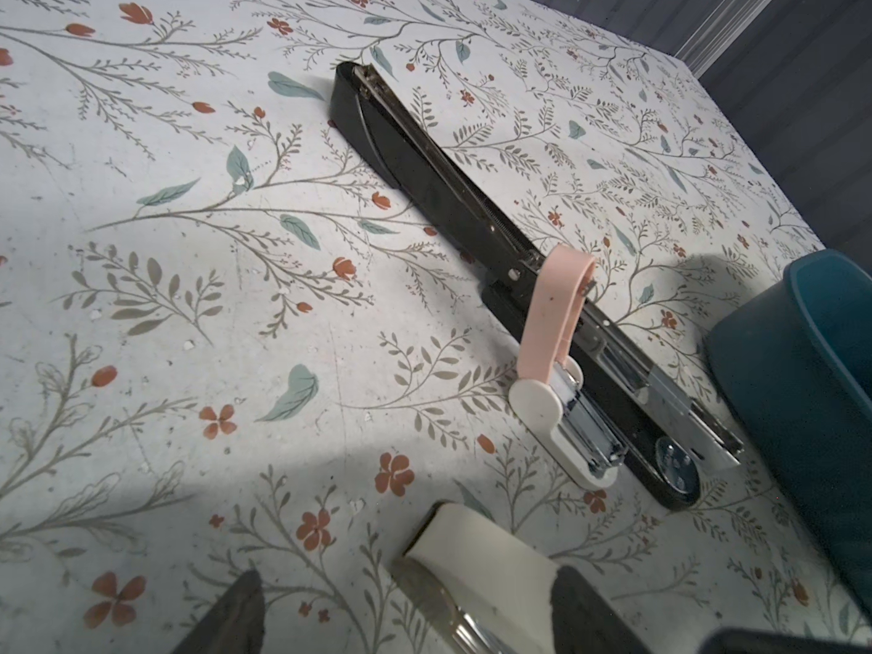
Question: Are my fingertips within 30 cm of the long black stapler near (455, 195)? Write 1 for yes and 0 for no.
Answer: 1

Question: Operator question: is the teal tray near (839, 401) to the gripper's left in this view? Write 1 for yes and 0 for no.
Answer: 0

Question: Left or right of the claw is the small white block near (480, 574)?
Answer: Right

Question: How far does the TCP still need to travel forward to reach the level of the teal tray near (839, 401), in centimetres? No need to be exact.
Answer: Around 13 cm

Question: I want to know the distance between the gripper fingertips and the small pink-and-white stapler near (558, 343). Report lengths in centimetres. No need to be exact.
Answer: Around 11 cm

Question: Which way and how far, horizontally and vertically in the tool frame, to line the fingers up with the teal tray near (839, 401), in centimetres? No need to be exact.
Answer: Right 24 cm / down 3 cm

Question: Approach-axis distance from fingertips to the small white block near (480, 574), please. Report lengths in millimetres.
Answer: Around 22 mm

